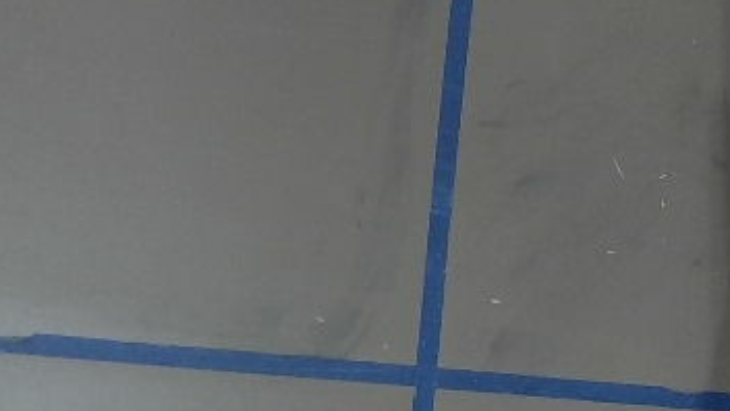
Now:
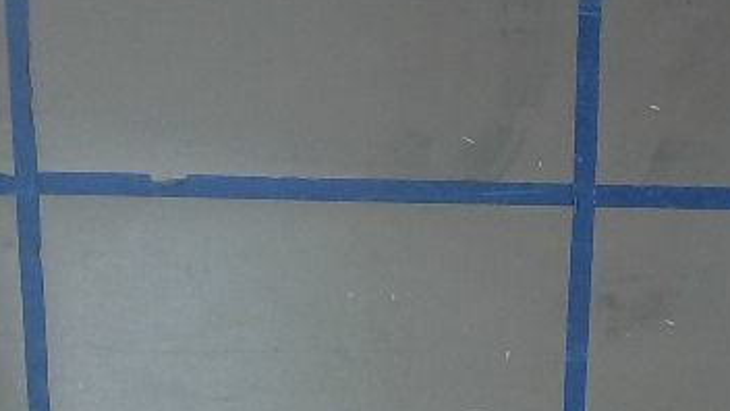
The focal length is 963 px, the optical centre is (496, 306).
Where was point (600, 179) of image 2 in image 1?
[442, 363]
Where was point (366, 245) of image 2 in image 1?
out of view
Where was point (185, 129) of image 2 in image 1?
[37, 289]
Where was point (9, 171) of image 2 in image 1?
out of view
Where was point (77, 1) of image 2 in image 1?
out of view
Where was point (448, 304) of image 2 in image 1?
out of view
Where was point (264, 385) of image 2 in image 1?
out of view
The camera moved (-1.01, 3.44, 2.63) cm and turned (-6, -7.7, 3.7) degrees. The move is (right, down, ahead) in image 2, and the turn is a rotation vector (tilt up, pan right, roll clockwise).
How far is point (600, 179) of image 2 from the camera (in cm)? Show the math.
Match in image 1: (442, 363)
Lens distortion: small
With the camera's turn undone = (442, 363) rotated by (6, 7.7, -3.7) degrees = (572, 261)
Shift in y = 261 − 179 = 82 px
Pixels from centre = 261 − 306 = -45 px
Depth = (focal length × move down − pixels from centre × move ahead) ÷ shift = (963 × 3.44 − (-45) × 2.63) ÷ 82 = (3312.72 − (-118.35)) ÷ 82 = 3431.07 ÷ 82 = 41.8 cm
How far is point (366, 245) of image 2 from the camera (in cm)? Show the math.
Match in image 1: out of view, so can't triangulate
Depth by eye ≈ 42.5 cm
